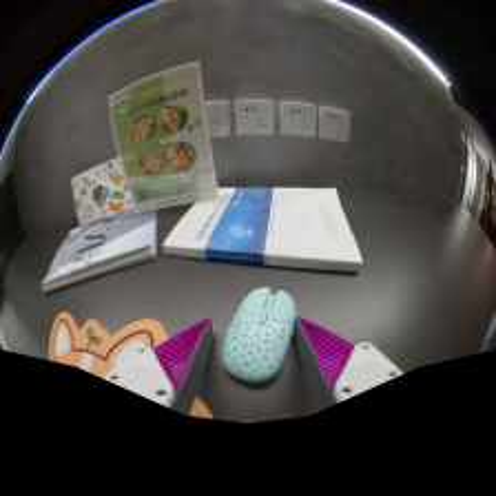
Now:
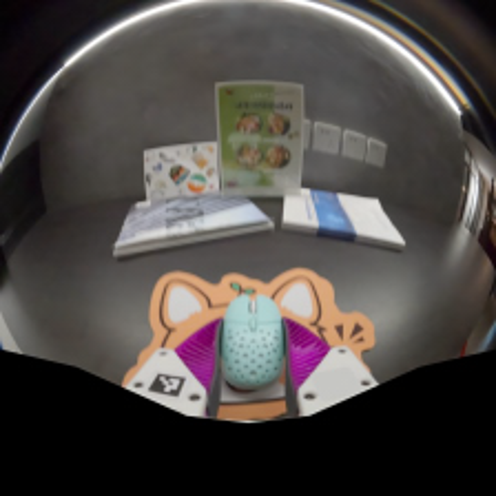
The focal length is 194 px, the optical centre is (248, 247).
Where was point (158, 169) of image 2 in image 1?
[83, 193]
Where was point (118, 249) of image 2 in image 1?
[43, 285]
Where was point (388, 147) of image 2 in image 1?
[352, 115]
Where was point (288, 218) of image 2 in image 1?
[172, 239]
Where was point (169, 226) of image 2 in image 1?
[75, 260]
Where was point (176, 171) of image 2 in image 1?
[97, 193]
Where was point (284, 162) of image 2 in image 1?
[190, 161]
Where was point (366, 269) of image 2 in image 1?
hidden
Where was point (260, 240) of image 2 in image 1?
[136, 272]
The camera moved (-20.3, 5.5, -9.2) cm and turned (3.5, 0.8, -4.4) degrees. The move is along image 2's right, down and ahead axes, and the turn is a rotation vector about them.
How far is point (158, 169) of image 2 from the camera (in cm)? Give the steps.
Same point in image 1: (83, 193)
Lens distortion: too large to triangulate
Depth ≈ 46.5 cm
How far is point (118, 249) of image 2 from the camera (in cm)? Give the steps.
Same point in image 1: (43, 285)
Lens distortion: too large to triangulate
Depth ≈ 28.0 cm
